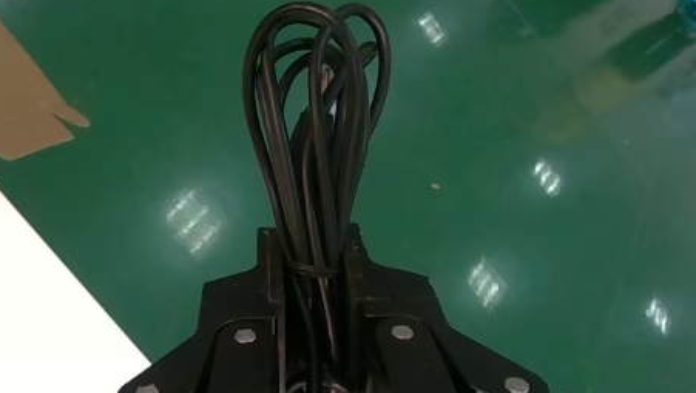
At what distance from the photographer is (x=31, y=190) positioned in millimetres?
1074

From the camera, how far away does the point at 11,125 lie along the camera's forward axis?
1.548 feet

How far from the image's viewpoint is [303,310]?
0.457ft

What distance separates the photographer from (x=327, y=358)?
139mm

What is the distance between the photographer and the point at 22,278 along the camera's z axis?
17.06 inches

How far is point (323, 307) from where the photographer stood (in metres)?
0.139

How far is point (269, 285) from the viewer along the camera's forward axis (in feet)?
0.433

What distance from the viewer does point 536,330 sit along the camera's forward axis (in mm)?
1534
